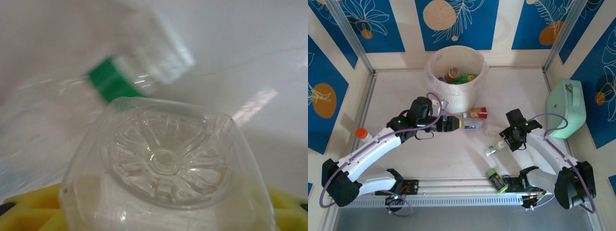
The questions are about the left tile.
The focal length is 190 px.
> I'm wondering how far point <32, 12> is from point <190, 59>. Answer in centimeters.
11.7 centimeters
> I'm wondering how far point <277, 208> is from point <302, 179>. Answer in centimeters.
10.1 centimeters
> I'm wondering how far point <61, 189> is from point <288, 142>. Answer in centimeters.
13.9 centimeters
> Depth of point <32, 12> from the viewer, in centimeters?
13.4 centimeters
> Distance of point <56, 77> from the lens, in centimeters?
15.2 centimeters
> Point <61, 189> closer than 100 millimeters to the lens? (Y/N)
Y
